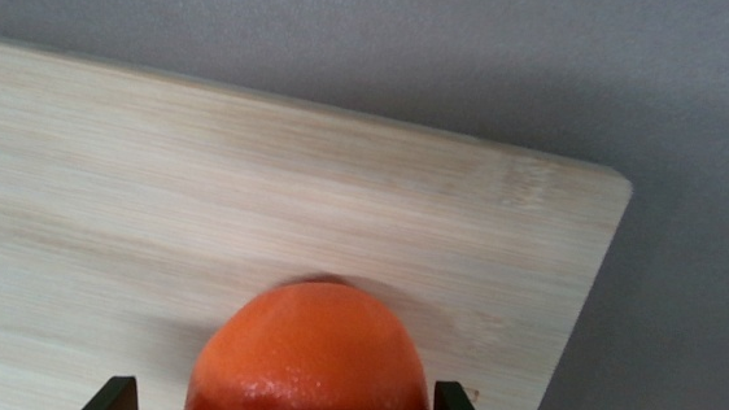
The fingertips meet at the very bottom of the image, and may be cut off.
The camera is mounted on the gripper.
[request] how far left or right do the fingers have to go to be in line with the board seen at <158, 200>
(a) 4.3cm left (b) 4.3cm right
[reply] a
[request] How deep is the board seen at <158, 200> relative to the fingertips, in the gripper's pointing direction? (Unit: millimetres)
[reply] 11mm
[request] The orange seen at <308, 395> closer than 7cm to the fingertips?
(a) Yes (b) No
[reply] a
